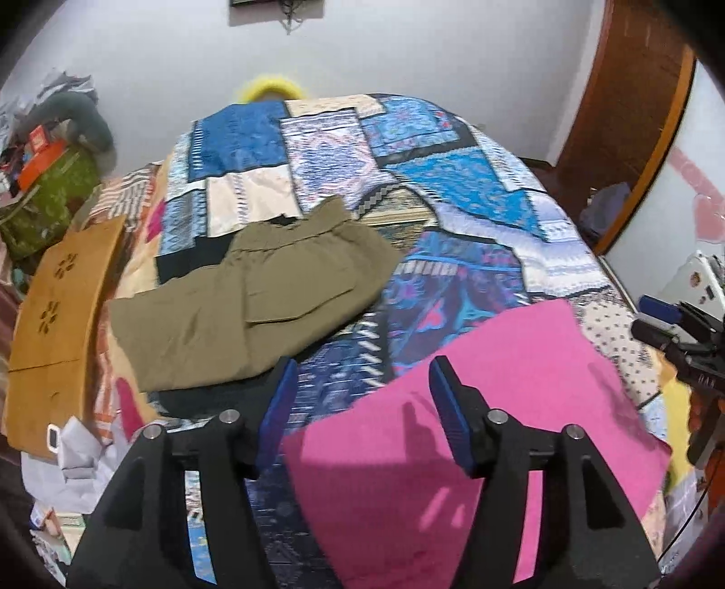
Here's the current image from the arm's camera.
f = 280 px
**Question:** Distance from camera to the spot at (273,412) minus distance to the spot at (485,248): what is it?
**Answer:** Looks like -233 mm.

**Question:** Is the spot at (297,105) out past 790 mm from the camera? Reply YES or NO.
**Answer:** NO

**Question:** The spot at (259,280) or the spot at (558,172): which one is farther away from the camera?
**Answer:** The spot at (558,172), by depth.

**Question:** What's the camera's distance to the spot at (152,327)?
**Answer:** It's 258 mm away.

